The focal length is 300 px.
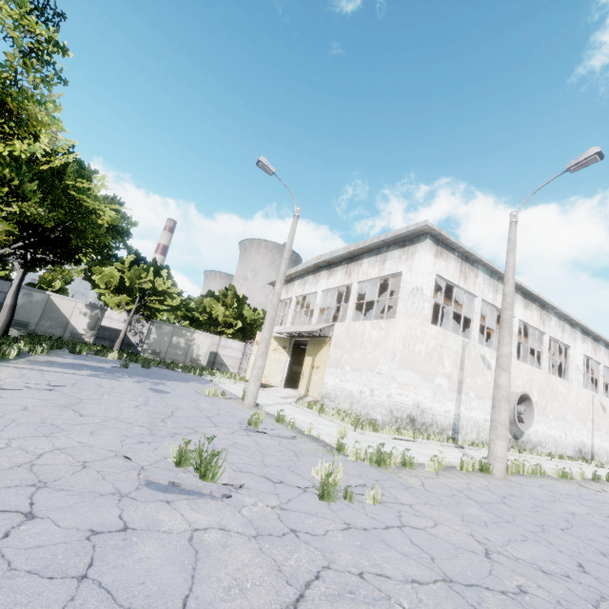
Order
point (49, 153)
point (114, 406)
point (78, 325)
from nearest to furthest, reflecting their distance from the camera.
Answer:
point (114, 406)
point (49, 153)
point (78, 325)

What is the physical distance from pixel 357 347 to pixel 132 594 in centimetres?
1587

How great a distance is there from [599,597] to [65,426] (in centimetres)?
731

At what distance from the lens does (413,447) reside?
11.1 metres

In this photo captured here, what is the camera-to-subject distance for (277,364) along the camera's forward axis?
2400cm

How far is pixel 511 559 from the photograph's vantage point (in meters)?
3.76

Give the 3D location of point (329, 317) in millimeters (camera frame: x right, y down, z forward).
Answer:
(2831, 1442, 34188)

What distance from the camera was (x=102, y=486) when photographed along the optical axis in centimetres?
326

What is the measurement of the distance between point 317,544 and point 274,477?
64.7 inches

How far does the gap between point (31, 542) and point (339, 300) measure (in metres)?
30.2

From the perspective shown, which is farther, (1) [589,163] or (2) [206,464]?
(1) [589,163]

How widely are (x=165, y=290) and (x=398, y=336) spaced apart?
64.1 feet

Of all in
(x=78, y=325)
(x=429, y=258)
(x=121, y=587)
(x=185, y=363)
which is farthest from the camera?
(x=185, y=363)

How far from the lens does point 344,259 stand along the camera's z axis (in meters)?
21.4

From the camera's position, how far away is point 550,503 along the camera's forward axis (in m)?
7.16

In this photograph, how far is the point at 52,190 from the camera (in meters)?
9.84

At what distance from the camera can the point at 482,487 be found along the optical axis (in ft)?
23.8

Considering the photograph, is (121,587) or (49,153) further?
(49,153)

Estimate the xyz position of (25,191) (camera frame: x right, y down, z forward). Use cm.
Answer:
(-828, -334, 903)

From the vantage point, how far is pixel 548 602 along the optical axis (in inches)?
117

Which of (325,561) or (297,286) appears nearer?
(325,561)

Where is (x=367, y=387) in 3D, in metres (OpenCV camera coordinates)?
(3.26, 4.28, 15.66)

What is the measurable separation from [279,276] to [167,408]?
7.01 meters
